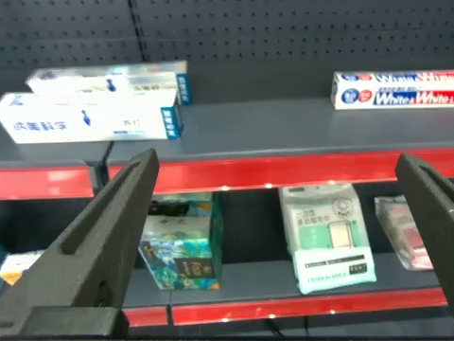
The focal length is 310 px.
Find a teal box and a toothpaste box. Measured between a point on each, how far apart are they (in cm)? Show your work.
Teal box: pixel (182, 240), depth ~ 53.4 cm
Toothpaste box: pixel (406, 89), depth ~ 42.8 cm
Gap in the image plane ~ 40.2 cm
Depth gap = 53.4 - 42.8 = 10.6 cm
Total distance = sqrt(gap in the image plane**2 + depth gap**2) = sqrt(40.2**2 + 10.6**2) = 41.6 cm
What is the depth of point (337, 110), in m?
0.44
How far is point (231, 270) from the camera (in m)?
0.71
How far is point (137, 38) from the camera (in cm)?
56.0
